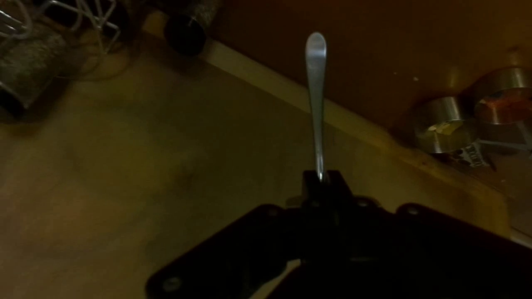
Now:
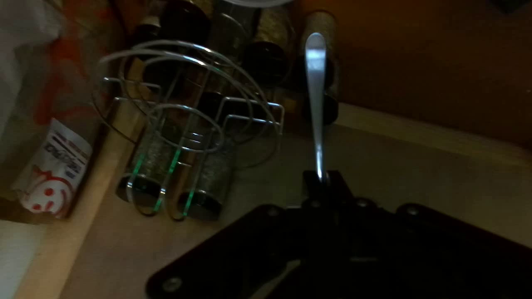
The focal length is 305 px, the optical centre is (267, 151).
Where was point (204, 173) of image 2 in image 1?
[5, 61]
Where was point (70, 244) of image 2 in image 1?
out of view
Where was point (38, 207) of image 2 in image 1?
out of view
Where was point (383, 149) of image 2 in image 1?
[257, 102]
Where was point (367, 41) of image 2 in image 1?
out of view
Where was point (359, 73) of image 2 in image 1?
[245, 14]
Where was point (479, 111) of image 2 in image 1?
[354, 85]
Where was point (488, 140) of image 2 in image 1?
[359, 119]
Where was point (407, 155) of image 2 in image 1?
[279, 113]
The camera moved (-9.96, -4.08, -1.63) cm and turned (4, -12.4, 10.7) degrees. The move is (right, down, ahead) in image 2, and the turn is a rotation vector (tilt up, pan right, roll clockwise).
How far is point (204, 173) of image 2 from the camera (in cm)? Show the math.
Same point in image 1: (5, 61)
Lens distortion: small
Without the rotation = (5, 61) rotated by (-4, 12.4, -10.7) degrees = (97, 131)
Parallax in x = 97 − 204 = -107 px
Pixels from centre = 97 − 267 = -170 px
Depth = (focal length × move right − pixels from centre × move ahead) ÷ parallax = (305 × (-9.96) − (-170) × (-1.63)) ÷ (-107) = (-3037.8 − 277.1) ÷ (-107) = -3314.9 ÷ (-107) = 31.0 cm
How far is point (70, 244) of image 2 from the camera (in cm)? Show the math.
Same point in image 1: out of view, so can't triangulate
Estimated depth ≈ 33.4 cm
